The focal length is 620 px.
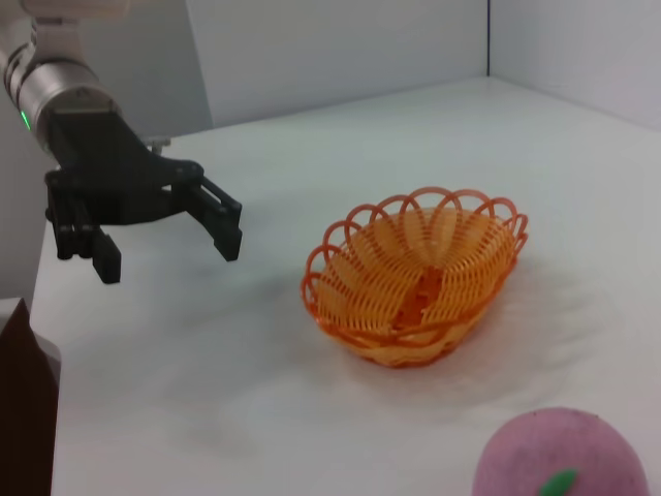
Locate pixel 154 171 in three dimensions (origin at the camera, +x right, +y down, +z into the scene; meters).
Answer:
(-0.113, -0.049, 0.389)

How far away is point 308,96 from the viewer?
83.6 cm

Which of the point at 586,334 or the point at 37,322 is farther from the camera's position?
the point at 37,322

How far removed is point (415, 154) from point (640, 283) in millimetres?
303

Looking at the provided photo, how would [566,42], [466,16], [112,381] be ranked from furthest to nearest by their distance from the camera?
1. [466,16]
2. [566,42]
3. [112,381]

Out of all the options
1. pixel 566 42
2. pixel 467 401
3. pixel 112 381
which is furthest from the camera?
pixel 566 42

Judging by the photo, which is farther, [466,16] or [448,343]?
[466,16]

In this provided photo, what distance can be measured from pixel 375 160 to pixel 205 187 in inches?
10.93

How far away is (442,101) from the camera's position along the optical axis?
807 millimetres

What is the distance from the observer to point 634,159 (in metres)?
0.566

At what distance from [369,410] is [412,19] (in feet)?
2.080

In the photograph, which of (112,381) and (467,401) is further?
(112,381)

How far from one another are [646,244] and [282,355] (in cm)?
26.2

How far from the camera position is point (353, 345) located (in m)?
0.326

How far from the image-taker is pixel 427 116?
2.493 ft

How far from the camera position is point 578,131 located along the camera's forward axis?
649 mm

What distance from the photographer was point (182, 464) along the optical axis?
30.6 cm

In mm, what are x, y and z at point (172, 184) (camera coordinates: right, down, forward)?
(-102, -40, 388)

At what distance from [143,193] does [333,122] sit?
442mm

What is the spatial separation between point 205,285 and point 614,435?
0.304 m

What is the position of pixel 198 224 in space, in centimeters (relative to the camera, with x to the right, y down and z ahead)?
(-12.2, -2.2, 55.4)

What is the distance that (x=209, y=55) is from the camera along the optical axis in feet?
2.569

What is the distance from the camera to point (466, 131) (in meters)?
0.691
